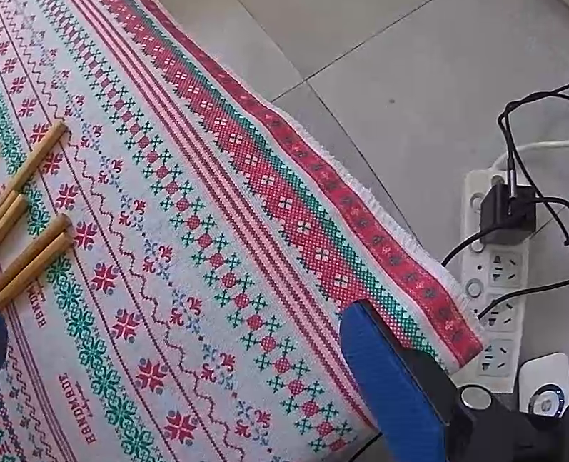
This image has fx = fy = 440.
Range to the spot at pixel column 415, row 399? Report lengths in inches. The spot at pixel column 415, row 399 lies at roughly 3.3 in from the camera.
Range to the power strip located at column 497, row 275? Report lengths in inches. The power strip located at column 497, row 275 lies at roughly 15.3 in from the camera.
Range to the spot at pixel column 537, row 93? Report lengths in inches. The spot at pixel column 537, row 93 lies at roughly 16.5 in from the camera.
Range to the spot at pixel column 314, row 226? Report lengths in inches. The spot at pixel column 314, row 226 lies at roughly 7.9 in from the camera.
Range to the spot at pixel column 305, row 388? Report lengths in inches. The spot at pixel column 305, row 388 lies at roughly 7.0 in from the camera.
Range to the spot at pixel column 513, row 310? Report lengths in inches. The spot at pixel column 513, row 310 lies at roughly 14.8 in from the camera.
